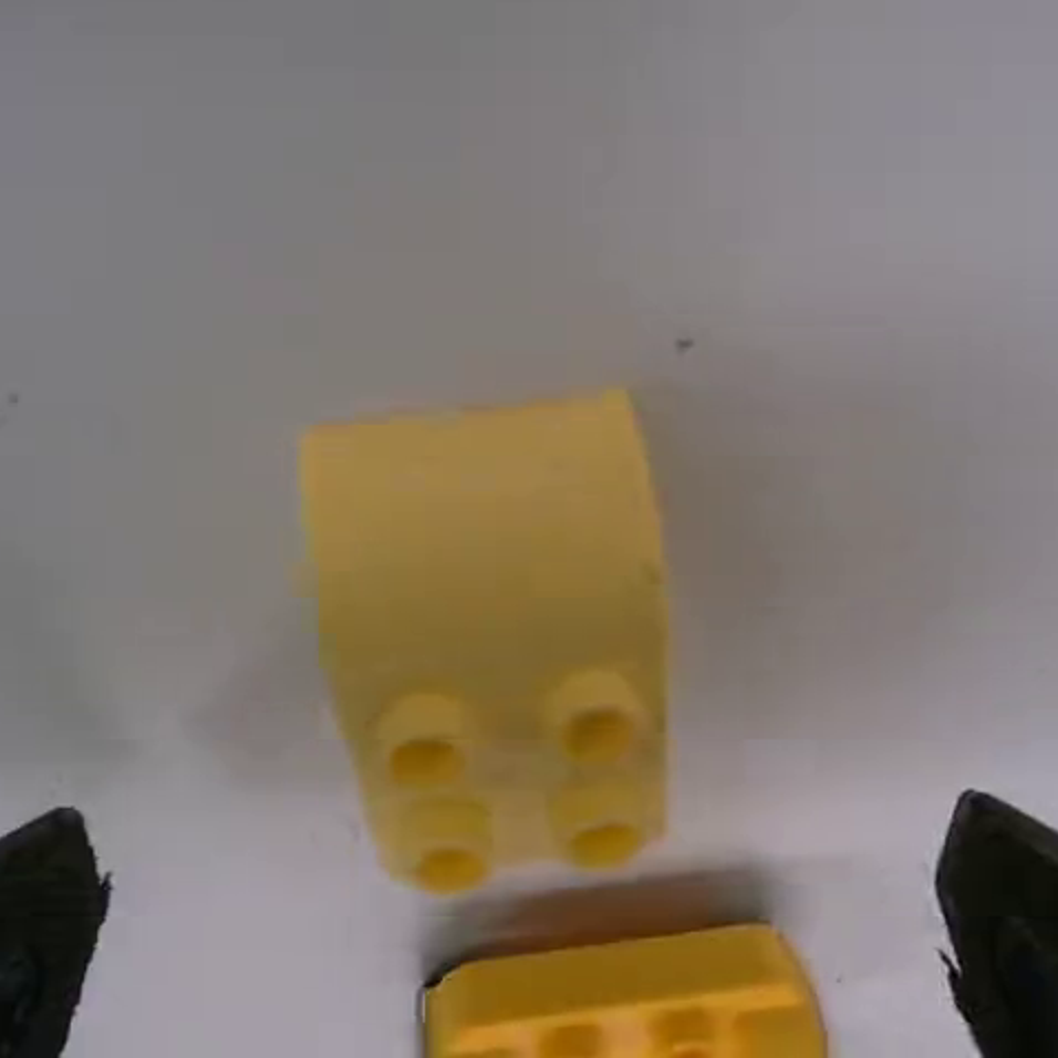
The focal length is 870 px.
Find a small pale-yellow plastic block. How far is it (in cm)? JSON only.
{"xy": [488, 550], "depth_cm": 7.9}
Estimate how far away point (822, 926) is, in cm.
14.8
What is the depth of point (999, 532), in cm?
10.2
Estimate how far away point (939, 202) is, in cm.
7.9
